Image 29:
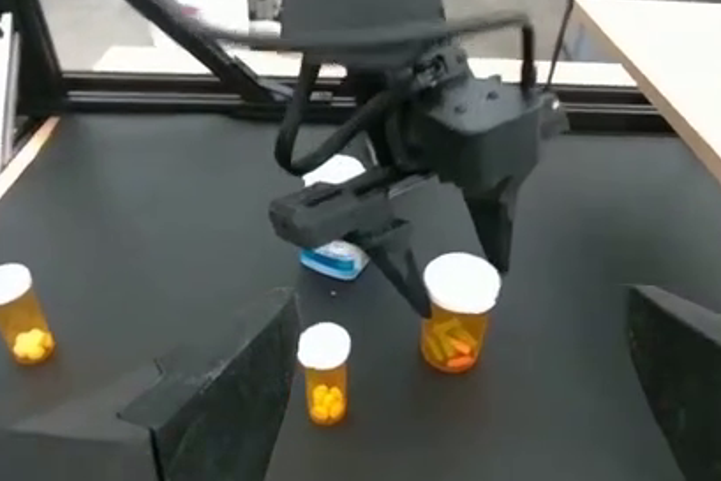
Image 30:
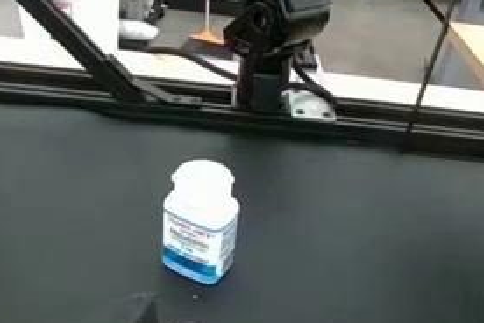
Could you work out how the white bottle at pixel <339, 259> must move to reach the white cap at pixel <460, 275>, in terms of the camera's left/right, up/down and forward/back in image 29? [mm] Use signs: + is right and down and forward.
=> (+82, +4, -70)
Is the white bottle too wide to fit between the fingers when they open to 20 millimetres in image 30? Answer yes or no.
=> yes
